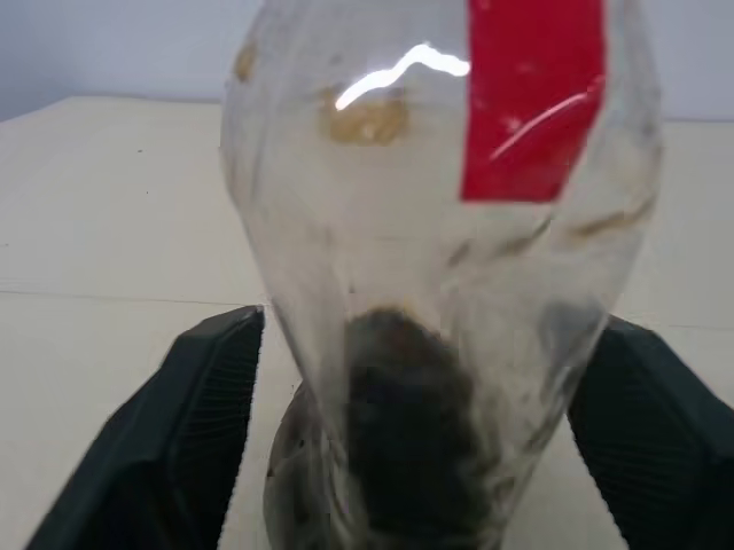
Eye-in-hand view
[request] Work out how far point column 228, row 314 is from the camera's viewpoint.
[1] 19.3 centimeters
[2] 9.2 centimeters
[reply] 2
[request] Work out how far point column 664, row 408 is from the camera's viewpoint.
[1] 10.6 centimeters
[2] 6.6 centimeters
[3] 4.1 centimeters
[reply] 2
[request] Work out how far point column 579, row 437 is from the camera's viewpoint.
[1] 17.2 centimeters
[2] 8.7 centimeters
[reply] 2
